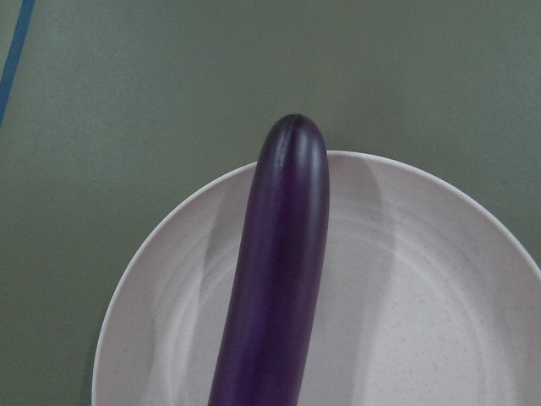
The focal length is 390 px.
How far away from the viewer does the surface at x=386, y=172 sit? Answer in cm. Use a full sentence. The surface at x=386, y=172 appears at a camera distance of 20.0 cm.
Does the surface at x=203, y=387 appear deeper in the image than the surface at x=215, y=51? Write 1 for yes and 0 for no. 0
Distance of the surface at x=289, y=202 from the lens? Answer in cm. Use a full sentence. From where the picture was taken, the surface at x=289, y=202 is about 17.8 cm away.
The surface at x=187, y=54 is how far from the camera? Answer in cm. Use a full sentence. The surface at x=187, y=54 appears at a camera distance of 26.4 cm.
